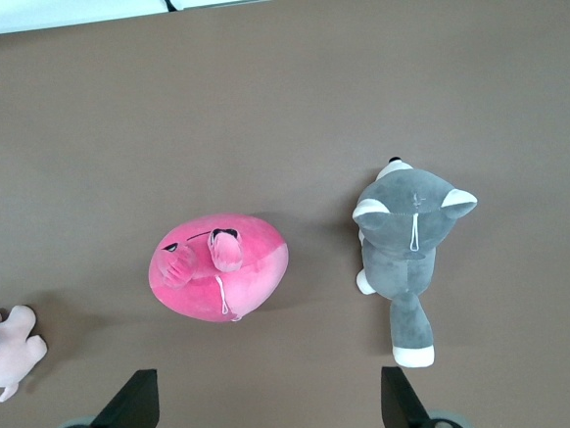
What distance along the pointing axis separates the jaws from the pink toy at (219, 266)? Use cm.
Around 25.6 centimetres to go.

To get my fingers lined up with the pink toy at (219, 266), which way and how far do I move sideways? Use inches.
That's 2.7 inches to the left.

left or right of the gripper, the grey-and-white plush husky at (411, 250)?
I'd say right.

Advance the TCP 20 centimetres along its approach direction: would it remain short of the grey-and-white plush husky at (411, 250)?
Yes.

